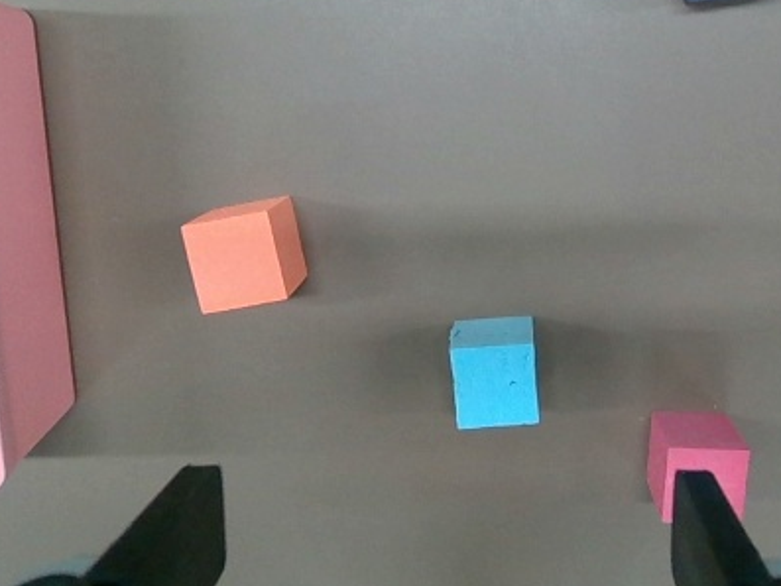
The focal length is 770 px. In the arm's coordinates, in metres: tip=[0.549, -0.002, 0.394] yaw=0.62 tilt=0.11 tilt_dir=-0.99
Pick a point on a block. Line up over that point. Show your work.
Block: at (246, 260)
Going straight down, the gripper lands at: (488, 177)
Gap right in the image ~ -0.160 m
Gap up in the image ~ -0.042 m
Image right, in the arm's axes = (cos(yaw), sin(yaw)) = (cos(0.62), sin(0.62)) = (0.814, 0.581)
Image up, in the arm's axes = (-sin(yaw), cos(yaw)) = (-0.581, 0.814)
Move = gap right * image right + gap up * image up = -0.160 * (0.814, 0.581) + (-0.042) * (-0.581, 0.814) = (-0.106, -0.127) m
Target = tip + move = (0.549, -0.002) + (-0.106, -0.127) = (0.443, -0.129) m
Distance to move = sqrt((-0.106)**2 + (-0.127)**2) = 0.165 m
Already lined up (within 0.02 m)? 0.165 >= 0.02, so no
